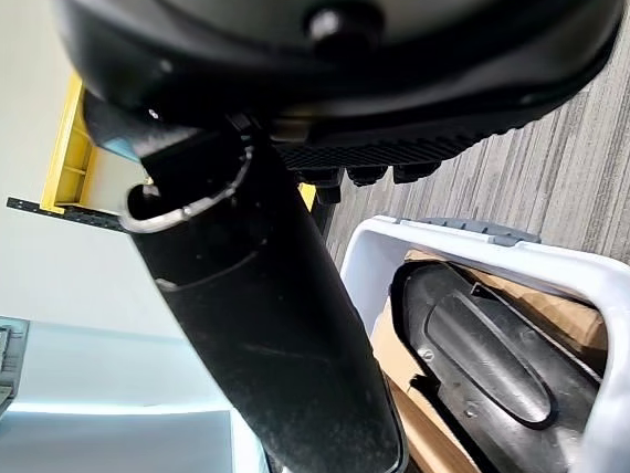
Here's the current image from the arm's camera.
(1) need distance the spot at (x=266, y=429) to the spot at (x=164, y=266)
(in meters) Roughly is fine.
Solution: 0.05 m
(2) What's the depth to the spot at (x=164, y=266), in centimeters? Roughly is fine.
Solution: 7 cm
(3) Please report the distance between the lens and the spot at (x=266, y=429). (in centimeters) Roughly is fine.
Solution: 9 cm
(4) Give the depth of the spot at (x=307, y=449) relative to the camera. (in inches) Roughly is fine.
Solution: 4 in
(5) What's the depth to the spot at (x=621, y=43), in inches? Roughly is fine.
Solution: 26 in
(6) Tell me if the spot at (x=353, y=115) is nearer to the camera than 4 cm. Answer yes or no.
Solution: no
